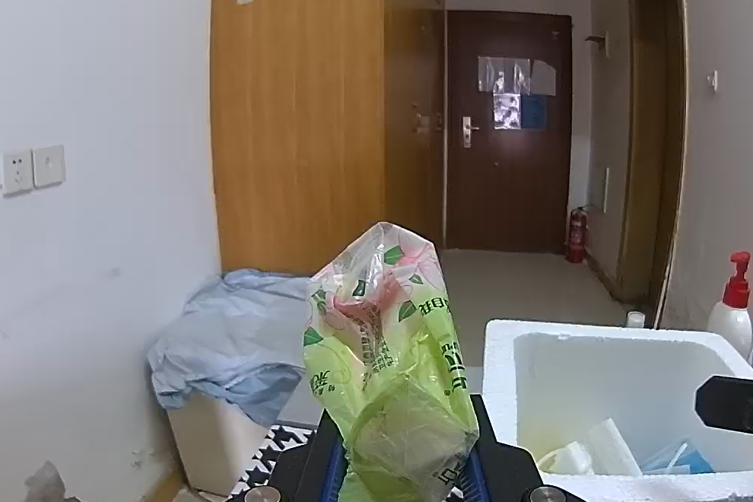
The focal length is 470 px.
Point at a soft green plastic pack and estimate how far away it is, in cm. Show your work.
Location: (392, 367)
Endpoints: (313, 394), (463, 367)
Apparent span = √((463 − 313)² + (394 − 367)²) = 152 px
Real span ≈ 3.7 cm
Depth = focal length × real span / apparent span = 470 × 3.7 / 152 = 11.4 cm
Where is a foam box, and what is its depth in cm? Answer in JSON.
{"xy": [628, 337], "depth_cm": 29.1}
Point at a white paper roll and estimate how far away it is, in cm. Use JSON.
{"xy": [612, 449], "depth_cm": 28.6}
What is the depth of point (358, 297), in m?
0.13
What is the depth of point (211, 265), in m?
1.50
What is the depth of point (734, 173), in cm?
138.7
